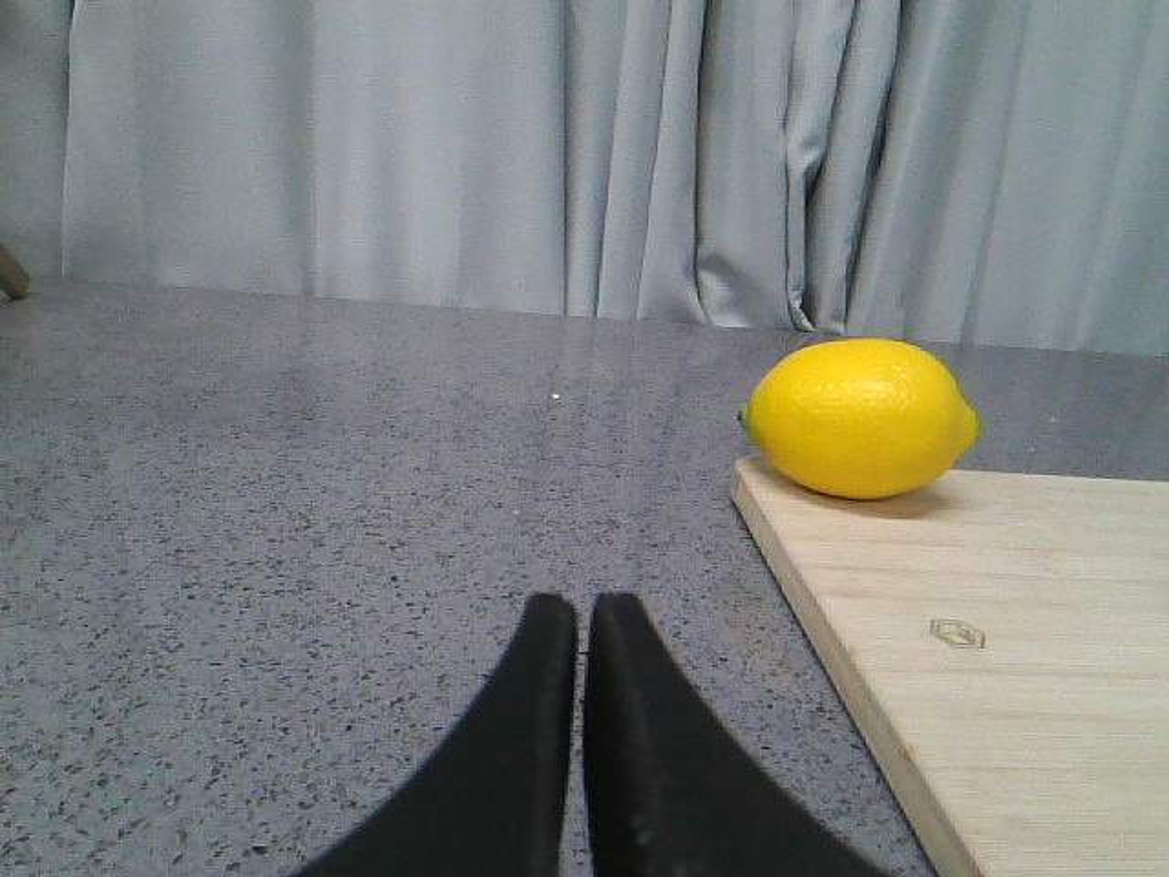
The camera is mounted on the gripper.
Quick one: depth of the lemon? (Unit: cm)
34.5

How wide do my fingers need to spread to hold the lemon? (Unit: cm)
7.2

